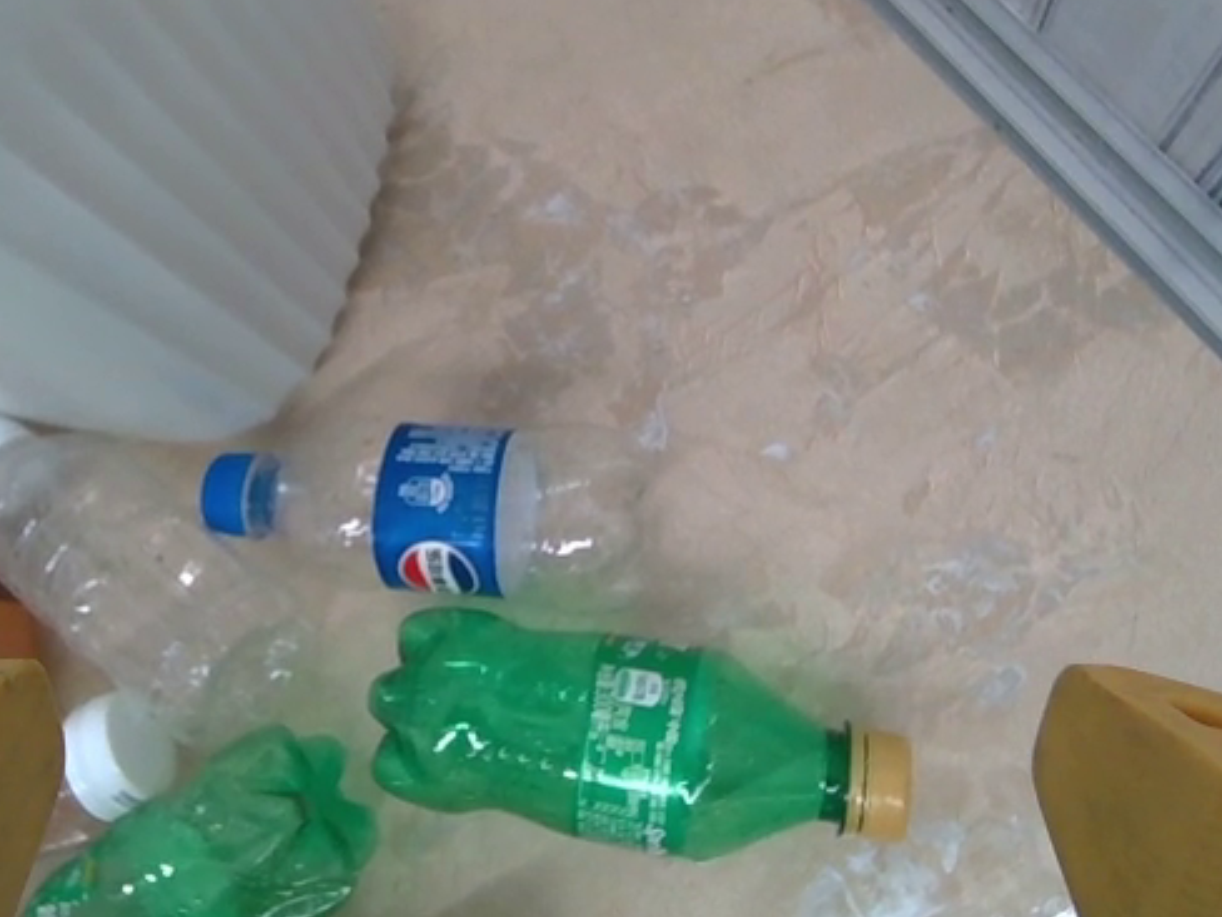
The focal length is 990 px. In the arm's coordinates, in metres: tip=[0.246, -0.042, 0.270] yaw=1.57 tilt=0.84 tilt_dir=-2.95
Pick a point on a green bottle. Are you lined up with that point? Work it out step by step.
Green bottle: at (654, 747)
Spot straight below the gripper: (706, 712)
Offset right in the image ≈ -0.014 m
Offset up in the image ≈ -0.009 m
Image right, in the arm's axes = (cos(yaw), sin(yaw)) = (cos(1.57), sin(1.57)) = (0.001, 1.000)
Image up, in the arm's axes = (-sin(yaw), cos(yaw)) = (-1.000, 0.001)
Move = offset right × image right + offset up × image up = -0.014 × (0.001, 1.000) + (-0.009) × (-1.000, 0.001) = (0.009, -0.014) m
Goal = tip + move = (0.246, -0.042) + (0.009, -0.014) = (0.255, -0.056) m
Length of the move = √(0.009² + (-0.014)²) = 0.017 m
Lined up (within 0.02 m)? 0.017 < 0.02, so yes
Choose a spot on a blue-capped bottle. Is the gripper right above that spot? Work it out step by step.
Blue-capped bottle: at (504, 512)
Spot straight below the gripper: (706, 712)
Offset right in the image ≈ -0.060 m
Offset up in the image ≈ 0.060 m
Image right, in the arm's axes = (cos(yaw), sin(yaw)) = (cos(1.57), sin(1.57)) = (0.001, 1.000)
Image up, in the arm's axes = (-sin(yaw), cos(yaw)) = (-1.000, 0.001)
Move = offset right × image right + offset up × image up = -0.060 × (0.001, 1.000) + 0.060 × (-1.000, 0.001) = (-0.060, -0.060) m
Goal = tip + move = (0.246, -0.042) + (-0.060, -0.060) = (0.186, -0.102) m
Length of the move = √((-0.060)² + (-0.060)²) = 0.085 m
Lined up (within 0.02 m)? 0.085 ≥ 0.02, so no
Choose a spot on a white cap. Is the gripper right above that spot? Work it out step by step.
White cap: at (121, 750)
Spot straight below the gripper: (706, 712)
Offset right in the image ≈ -0.193 m
Offset up in the image ≈ -0.012 m
Image right, in the arm's axes = (cos(yaw), sin(yaw)) = (cos(1.57), sin(1.57)) = (0.001, 1.000)
Image up, in the arm's axes = (-sin(yaw), cos(yaw)) = (-1.000, 0.001)
Move = offset right × image right + offset up × image up = -0.193 × (0.001, 1.000) + (-0.012) × (-1.000, 0.001) = (0.012, -0.193) m
Goal = tip + move = (0.246, -0.042) + (0.012, -0.193) = (0.258, -0.235) m
Length of the move = √(0.012² + (-0.193)²) = 0.193 m
Lined up (within 0.02 m)? 0.193 ≥ 0.02, so no
